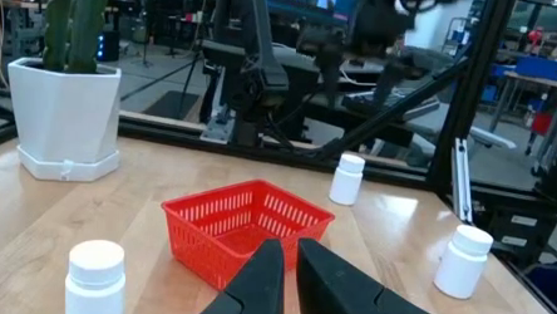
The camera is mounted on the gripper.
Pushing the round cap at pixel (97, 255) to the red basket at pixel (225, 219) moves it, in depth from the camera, farther
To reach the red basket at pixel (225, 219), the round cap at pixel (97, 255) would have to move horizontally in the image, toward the right.
